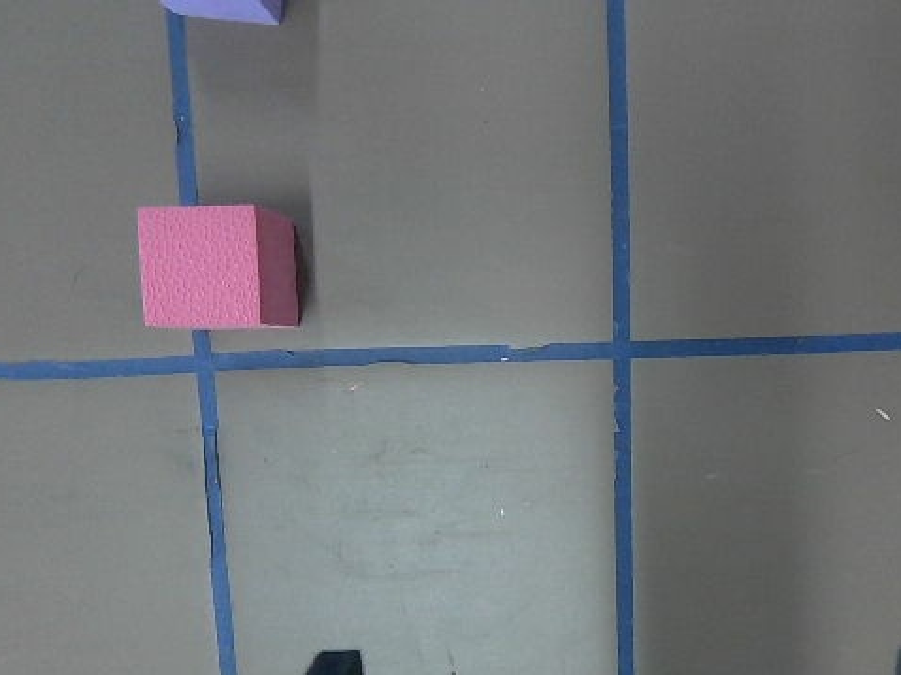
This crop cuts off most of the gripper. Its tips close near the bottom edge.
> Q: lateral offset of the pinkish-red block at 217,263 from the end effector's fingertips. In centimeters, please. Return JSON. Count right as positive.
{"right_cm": -19.3}
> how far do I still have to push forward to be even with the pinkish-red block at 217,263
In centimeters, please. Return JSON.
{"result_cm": 29.8}
